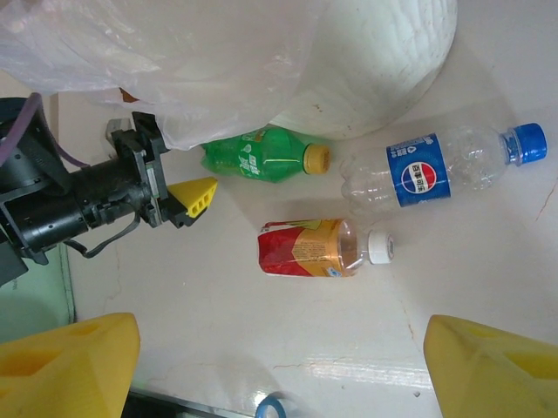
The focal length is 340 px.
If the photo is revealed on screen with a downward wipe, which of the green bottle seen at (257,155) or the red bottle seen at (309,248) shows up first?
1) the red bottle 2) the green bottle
2
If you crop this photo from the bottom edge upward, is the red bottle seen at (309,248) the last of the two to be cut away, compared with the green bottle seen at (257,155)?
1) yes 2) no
2
